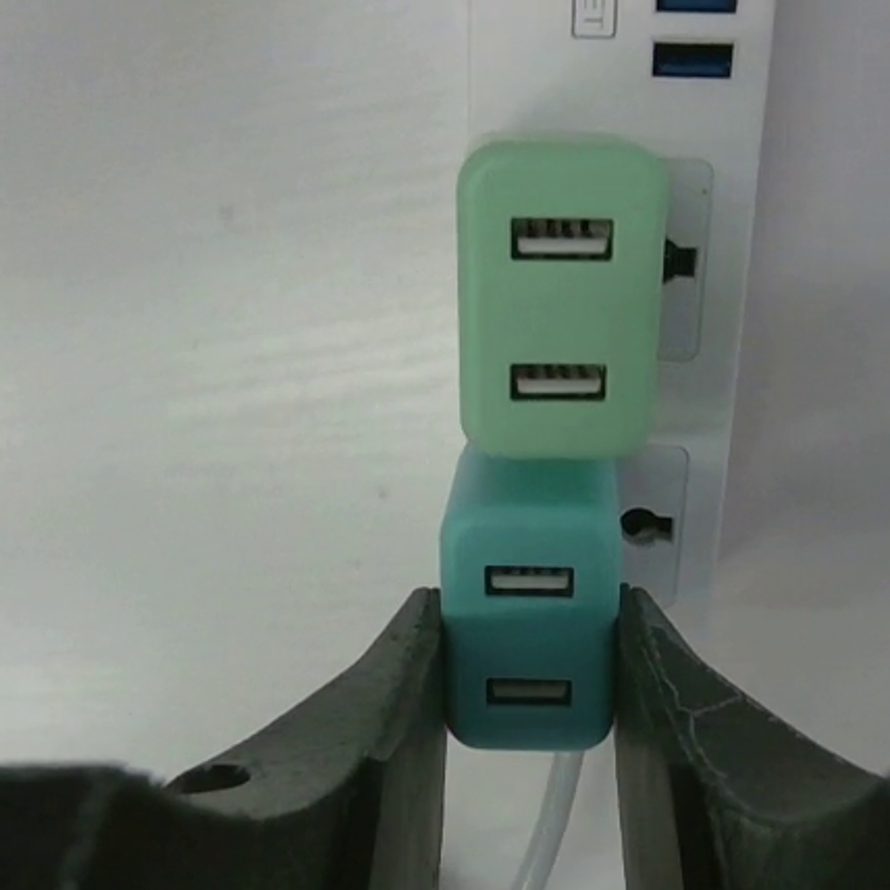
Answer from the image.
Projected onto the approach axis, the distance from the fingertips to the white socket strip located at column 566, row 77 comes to 6 cm.
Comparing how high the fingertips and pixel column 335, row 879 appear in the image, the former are higher.
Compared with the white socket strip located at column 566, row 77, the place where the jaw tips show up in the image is lower.
